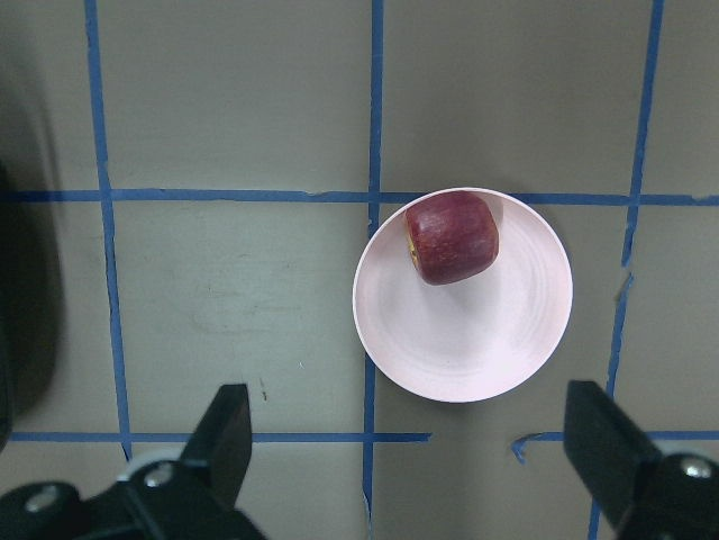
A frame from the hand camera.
The Euclidean distance from the surface at [90, 122] to the surface at [340, 216] measures 23.2 centimetres.
Seen from the camera, the surface at [60, 236] lies at a depth of 47.6 centimetres.
In camera coordinates, the surface at [71, 388] has a depth of 50.6 centimetres.
A string stretched from the surface at [60, 236] to the surface at [592, 424] would measure 48.7 centimetres.
Looking through the camera, the surface at [592, 424] is about 12.7 centimetres away.
Relative to the camera, the surface at [340, 216] sits at a depth of 48.0 centimetres.
The distance from the camera to the surface at [109, 314] is 49.2 centimetres.
